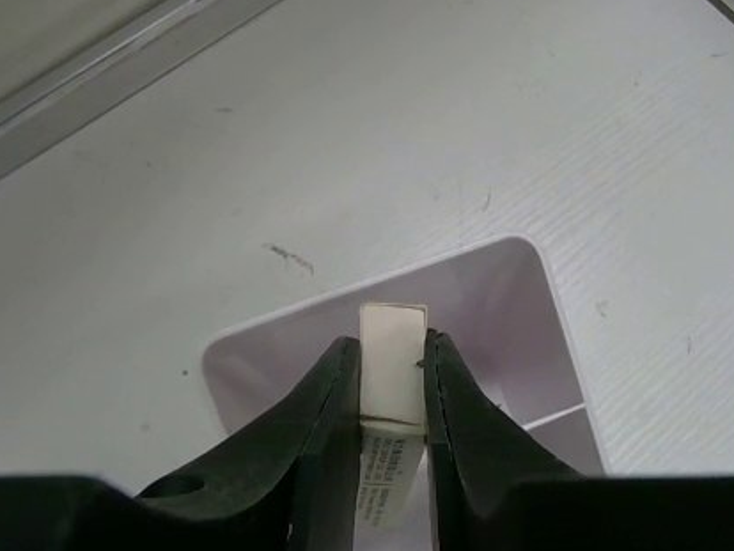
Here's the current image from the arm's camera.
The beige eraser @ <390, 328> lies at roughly 14 cm from the camera.
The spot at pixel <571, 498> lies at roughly 3 cm from the camera.
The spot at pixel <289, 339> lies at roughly 19 cm from the camera.
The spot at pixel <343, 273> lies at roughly 33 cm from the camera.
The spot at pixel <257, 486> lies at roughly 7 cm from the camera.
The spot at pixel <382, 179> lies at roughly 34 cm from the camera.
